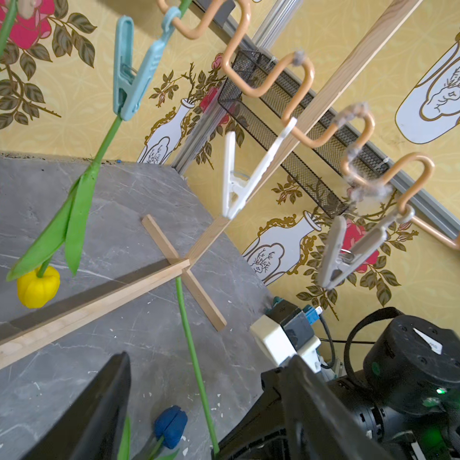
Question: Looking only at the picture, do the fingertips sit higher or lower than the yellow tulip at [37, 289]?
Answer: lower

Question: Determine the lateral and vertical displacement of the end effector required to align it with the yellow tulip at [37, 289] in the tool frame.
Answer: left 15.7 centimetres, down 7.6 centimetres

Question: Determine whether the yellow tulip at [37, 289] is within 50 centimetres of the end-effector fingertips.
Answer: yep

